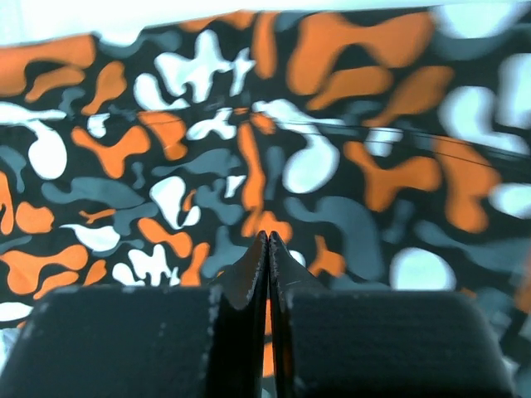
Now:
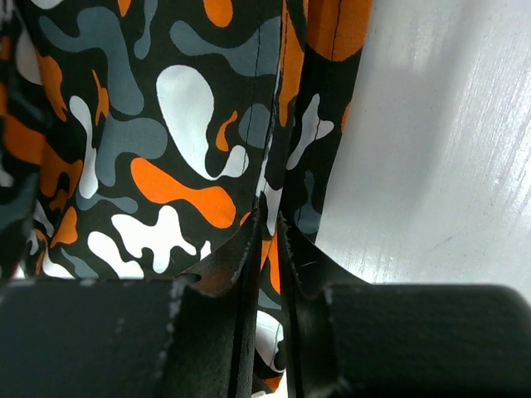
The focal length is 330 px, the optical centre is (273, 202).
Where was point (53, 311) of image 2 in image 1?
on the gripper
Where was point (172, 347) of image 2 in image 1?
on the gripper
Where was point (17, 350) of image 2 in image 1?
on the gripper
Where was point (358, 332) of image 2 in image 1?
on the gripper
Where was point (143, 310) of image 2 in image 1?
on the gripper
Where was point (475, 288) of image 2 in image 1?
on the gripper
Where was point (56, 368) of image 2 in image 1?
on the gripper
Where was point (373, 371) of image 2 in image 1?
on the gripper
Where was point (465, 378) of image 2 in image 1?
on the gripper
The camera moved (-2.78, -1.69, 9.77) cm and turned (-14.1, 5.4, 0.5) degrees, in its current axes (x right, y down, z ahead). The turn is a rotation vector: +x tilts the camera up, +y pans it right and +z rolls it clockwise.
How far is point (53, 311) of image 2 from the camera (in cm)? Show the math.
Match in image 1: it moves with the camera, so can't triangulate
Depth ≈ 3.5 cm
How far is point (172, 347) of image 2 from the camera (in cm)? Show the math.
Match in image 1: it moves with the camera, so can't triangulate
Depth ≈ 3.7 cm
